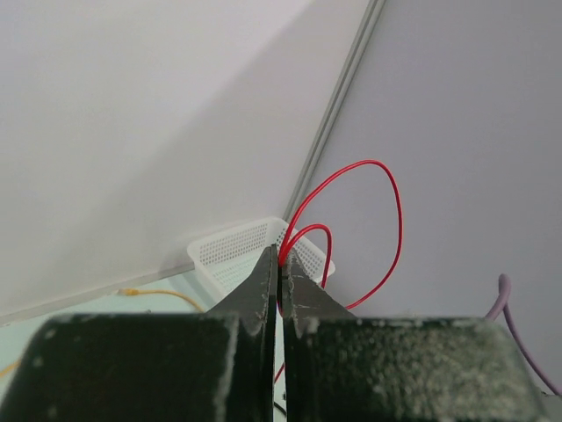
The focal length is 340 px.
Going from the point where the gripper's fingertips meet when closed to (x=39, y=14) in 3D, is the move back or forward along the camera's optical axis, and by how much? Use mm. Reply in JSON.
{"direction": "forward", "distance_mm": 291}

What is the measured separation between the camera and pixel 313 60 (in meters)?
0.800

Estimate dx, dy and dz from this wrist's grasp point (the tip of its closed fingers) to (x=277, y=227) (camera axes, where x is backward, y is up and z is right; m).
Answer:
(-0.927, -0.025, -0.020)

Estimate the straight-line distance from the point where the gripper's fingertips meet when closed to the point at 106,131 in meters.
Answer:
0.557

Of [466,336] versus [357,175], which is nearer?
[466,336]

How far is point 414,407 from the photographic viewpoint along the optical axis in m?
0.029

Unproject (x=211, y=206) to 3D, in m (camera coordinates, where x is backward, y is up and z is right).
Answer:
(-0.878, 0.019, -0.186)

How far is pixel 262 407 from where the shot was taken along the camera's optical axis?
7.1 cm

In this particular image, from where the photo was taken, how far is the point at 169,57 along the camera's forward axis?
22.86 inches

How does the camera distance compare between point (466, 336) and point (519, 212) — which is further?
point (519, 212)

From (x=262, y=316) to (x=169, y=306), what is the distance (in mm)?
805

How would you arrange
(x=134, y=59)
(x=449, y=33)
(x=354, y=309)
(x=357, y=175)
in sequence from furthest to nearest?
1. (x=354, y=309)
2. (x=357, y=175)
3. (x=449, y=33)
4. (x=134, y=59)

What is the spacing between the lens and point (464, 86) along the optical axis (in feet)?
2.329

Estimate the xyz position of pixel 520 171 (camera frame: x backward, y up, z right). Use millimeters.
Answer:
(-662, 81, 460)

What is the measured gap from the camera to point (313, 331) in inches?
1.60

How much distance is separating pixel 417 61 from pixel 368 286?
1.905 feet

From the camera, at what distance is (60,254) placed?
679mm

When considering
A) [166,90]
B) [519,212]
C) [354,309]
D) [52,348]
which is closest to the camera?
[52,348]

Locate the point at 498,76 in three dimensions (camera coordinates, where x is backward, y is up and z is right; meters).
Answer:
(-0.664, 0.269, 0.419)

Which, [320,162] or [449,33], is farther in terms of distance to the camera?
[320,162]

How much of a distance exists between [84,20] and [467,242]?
0.808m

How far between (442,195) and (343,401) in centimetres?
82.7

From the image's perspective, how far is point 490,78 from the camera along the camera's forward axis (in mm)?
675

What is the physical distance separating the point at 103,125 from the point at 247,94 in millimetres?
296

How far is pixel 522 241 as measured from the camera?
2.223ft

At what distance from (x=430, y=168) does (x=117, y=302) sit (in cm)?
77.8

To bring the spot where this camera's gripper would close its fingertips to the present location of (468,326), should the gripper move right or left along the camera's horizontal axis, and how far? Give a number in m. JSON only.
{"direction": "right", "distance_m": 0.020}
